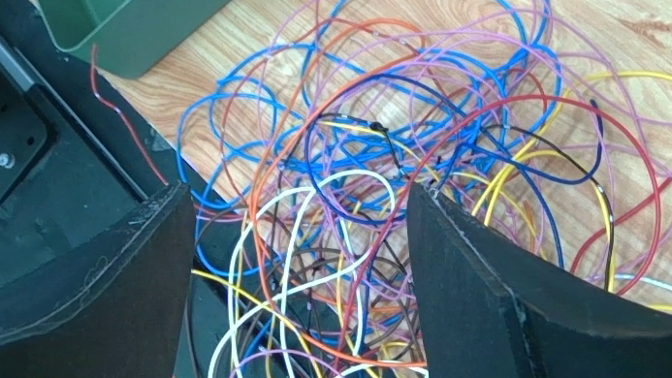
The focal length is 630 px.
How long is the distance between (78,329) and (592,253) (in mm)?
259

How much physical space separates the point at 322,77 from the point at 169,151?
108 mm

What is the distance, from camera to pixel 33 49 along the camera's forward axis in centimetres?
44.5

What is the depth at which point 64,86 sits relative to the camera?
1.394 feet

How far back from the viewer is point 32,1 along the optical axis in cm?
44.5

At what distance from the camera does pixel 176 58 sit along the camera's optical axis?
39.1cm

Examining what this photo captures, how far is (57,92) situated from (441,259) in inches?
15.28

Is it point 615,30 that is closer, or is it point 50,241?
point 615,30

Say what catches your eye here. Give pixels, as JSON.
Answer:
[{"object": "cables", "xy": [415, 105]}]

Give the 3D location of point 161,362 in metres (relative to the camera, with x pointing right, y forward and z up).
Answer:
(-0.033, 0.117, -0.032)

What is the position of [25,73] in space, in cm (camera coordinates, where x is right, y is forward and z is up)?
(-22.6, 43.5, 8.4)

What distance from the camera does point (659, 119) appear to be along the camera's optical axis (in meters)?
0.289

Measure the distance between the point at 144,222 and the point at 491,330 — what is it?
2.56 inches

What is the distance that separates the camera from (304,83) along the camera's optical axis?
1.165 ft

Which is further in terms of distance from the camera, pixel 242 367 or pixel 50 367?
pixel 242 367

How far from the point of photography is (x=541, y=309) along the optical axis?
7.7 cm

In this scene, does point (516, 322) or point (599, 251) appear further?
point (599, 251)

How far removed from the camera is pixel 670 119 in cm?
28.7
